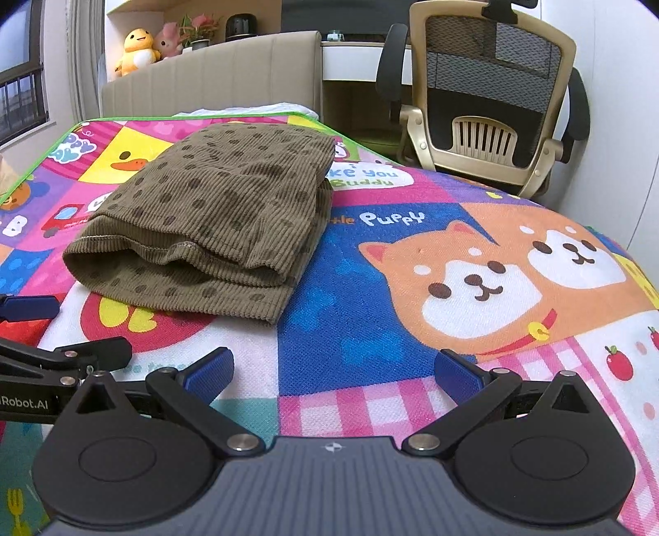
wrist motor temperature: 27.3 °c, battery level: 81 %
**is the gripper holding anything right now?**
no, its jaws are open with nothing between them.

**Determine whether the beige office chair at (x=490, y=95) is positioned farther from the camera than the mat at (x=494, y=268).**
yes

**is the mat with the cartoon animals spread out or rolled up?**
it's spread out flat.

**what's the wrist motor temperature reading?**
27.3 °c

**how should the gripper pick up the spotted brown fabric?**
pinch it gently by a folded edge and lift slowly so it doesn't slip or snag.

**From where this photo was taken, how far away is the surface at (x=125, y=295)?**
approx. 18 cm

